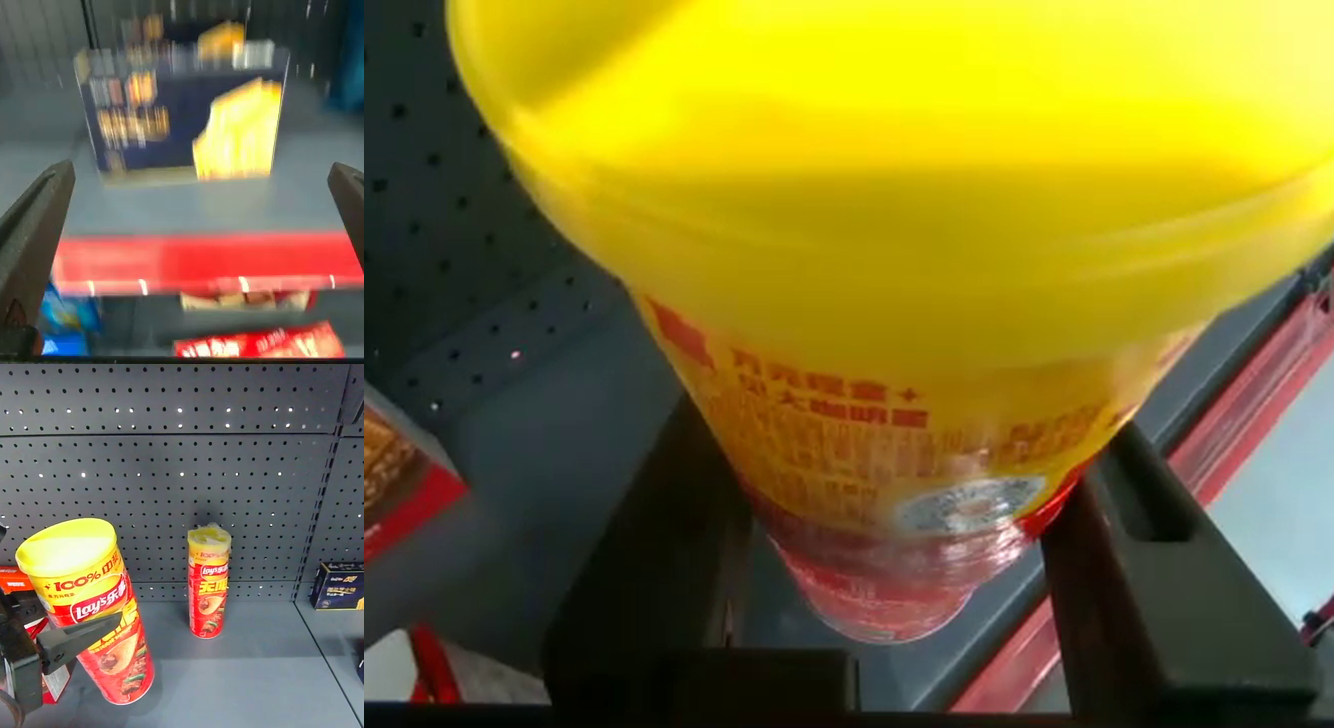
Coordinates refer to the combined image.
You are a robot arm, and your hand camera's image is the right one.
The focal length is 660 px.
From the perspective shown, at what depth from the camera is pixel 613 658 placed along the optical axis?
6.1cm

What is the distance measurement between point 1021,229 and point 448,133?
1.101ft

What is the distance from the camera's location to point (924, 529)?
7.2 cm

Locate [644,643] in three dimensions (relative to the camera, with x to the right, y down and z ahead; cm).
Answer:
(-1.9, 2.6, 6.2)

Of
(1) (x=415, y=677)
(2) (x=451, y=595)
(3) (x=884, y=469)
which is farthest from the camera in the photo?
(2) (x=451, y=595)

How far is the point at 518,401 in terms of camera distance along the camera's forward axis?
0.39 metres

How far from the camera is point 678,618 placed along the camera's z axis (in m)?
0.07

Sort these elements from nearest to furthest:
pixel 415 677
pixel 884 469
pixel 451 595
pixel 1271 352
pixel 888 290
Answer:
pixel 888 290 < pixel 884 469 < pixel 415 677 < pixel 451 595 < pixel 1271 352

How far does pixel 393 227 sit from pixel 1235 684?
1.157ft

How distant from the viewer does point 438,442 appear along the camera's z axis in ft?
1.19

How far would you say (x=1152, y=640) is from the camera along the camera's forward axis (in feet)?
0.22

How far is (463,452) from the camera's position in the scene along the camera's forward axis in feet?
1.21

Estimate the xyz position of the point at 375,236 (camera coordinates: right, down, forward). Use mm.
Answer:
(-213, -58, 299)

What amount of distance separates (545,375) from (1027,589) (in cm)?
29.3

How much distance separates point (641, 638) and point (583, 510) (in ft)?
1.02

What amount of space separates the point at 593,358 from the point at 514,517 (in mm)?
102

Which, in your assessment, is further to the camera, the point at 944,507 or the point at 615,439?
the point at 615,439

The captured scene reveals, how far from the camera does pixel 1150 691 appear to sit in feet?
0.21

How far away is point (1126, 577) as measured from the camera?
7.2 centimetres

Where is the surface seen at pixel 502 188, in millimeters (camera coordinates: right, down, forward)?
(-170, -86, 328)

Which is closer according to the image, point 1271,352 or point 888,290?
point 888,290

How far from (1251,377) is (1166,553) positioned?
37.9 cm
